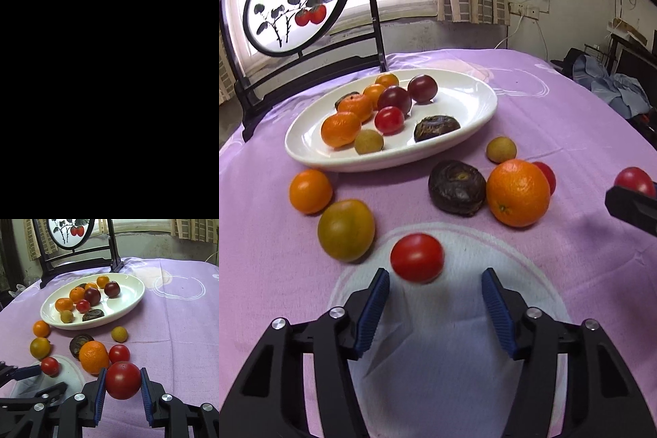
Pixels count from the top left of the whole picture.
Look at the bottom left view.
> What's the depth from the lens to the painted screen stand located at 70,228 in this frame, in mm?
412
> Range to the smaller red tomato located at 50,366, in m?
0.186
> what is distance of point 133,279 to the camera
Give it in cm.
34.2
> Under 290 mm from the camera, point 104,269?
nope
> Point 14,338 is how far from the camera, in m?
0.298
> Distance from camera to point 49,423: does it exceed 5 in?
nope
